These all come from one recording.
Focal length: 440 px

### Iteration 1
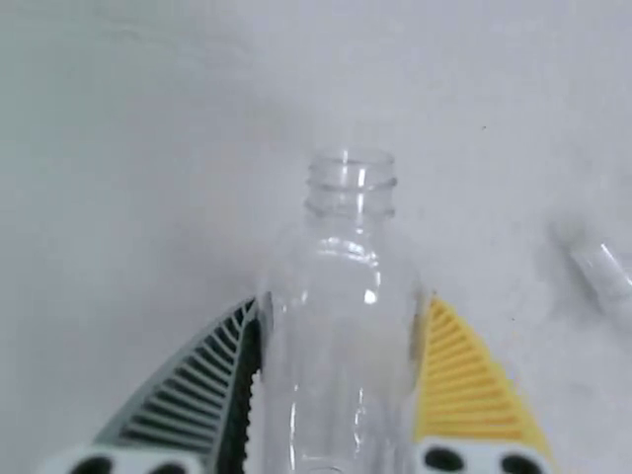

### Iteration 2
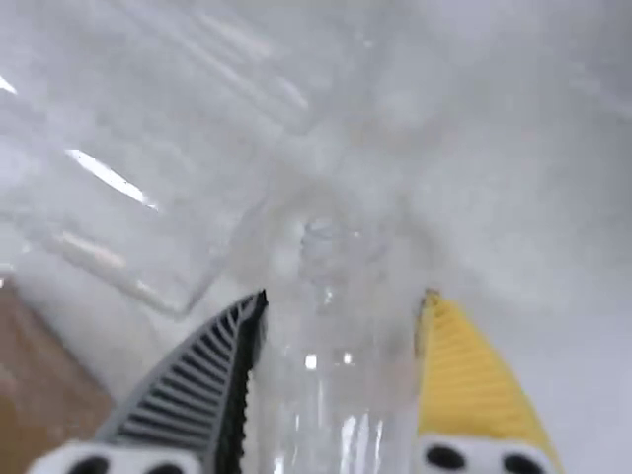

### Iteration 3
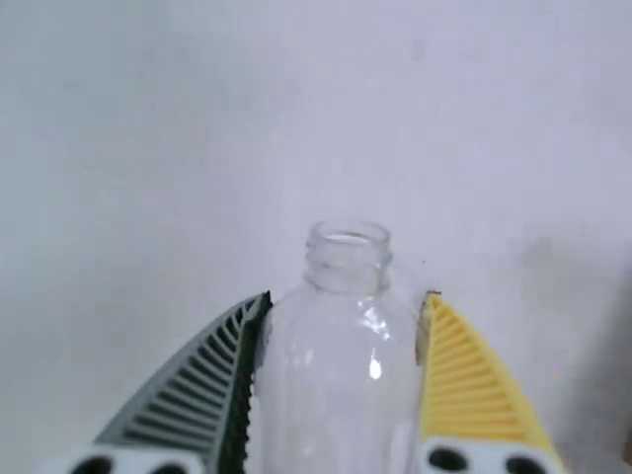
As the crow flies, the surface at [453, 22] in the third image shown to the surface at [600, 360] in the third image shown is 230 millimetres.
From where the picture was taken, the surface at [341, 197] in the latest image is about 282 millimetres away.
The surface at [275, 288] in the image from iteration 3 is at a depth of 278 millimetres.
